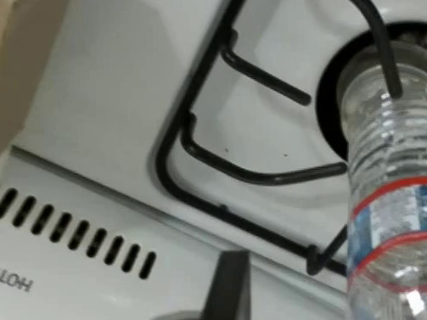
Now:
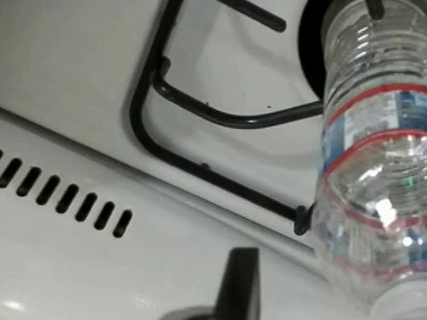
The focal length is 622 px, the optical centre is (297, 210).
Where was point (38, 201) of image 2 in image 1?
[70, 246]
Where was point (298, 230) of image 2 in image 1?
[310, 268]
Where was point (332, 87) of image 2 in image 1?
[355, 159]
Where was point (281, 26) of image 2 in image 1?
[306, 100]
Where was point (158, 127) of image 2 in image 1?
[181, 173]
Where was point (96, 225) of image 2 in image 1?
[123, 267]
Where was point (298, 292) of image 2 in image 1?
out of view
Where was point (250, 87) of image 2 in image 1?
[267, 135]
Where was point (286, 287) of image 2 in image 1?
out of view
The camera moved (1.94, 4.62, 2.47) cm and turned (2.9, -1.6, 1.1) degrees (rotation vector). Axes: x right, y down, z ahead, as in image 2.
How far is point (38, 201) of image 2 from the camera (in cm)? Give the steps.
In image 1: (70, 246)
Lens distortion: small
With the camera's turn undone = (70, 246) rotated by (-2.9, 1.6, -1.1) degrees = (90, 281)
Disparity in y = 281 − 201 = 80 px
Pixels from centre = 281 − 210 = 71 px
Depth = (focal length × move down − pixels from centre × move ahead) / disparity = (622 × 4.62 − 71 × 2.47) / 80 = (2873.64 − 175.37) / 80 = 2698.27 / 80 = 33.7 cm
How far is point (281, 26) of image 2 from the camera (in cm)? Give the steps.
In image 1: (306, 100)
Lens distortion: small
With the camera's turn undone = (306, 100) rotated by (-2.9, 1.6, -1.1) degrees = (321, 132)
Disparity in y = 132 − 26 = 106 px
Pixels from centre = 132 − 210 = -78 px
Depth = (focal length × move down − pixels from centre × move ahead) / disparity = (622 × 4.62 − (-78) × 2.47) / 106 = (2873.64 − (-192.66)) / 106 = 3066.3 / 106 = 28.9 cm
